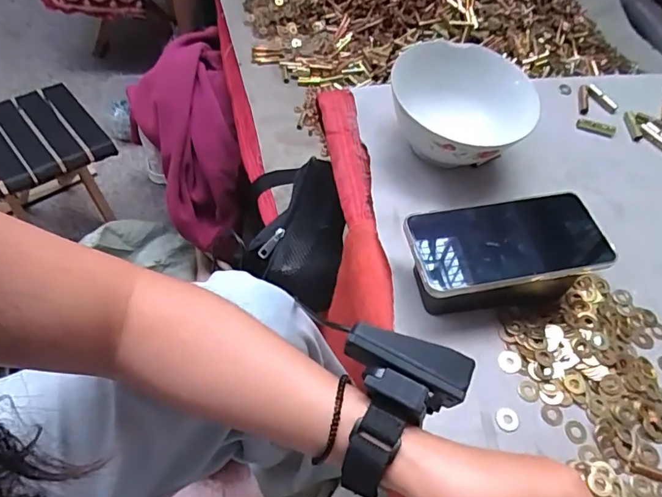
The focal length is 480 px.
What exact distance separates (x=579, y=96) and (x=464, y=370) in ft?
1.604

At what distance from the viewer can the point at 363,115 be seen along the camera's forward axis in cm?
54.1

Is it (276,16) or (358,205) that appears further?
(276,16)

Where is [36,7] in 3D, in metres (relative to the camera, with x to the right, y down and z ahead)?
(-0.935, -0.763, 1.545)

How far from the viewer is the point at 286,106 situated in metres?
0.863

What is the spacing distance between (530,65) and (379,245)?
1.656 feet

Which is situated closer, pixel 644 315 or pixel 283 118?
pixel 644 315

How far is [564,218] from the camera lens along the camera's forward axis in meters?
0.411

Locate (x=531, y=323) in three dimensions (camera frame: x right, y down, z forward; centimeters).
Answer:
(17.2, 6.5, 41.5)

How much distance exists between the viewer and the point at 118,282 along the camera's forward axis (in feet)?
0.878

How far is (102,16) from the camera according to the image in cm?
136.1

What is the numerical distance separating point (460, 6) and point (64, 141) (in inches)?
31.58

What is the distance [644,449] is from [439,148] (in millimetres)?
296

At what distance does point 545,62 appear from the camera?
780 millimetres

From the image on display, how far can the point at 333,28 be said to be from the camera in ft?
3.354

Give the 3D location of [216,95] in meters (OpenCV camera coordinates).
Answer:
(-0.229, -0.304, 0.972)

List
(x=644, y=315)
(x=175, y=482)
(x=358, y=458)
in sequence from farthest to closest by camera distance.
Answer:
(x=644, y=315), (x=175, y=482), (x=358, y=458)

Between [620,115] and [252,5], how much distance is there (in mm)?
743

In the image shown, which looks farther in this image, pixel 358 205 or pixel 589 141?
pixel 589 141

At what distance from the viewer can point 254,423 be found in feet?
0.893

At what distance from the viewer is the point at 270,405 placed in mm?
265

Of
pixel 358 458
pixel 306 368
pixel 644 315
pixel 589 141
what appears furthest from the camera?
pixel 589 141

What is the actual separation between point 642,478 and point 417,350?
0.762ft
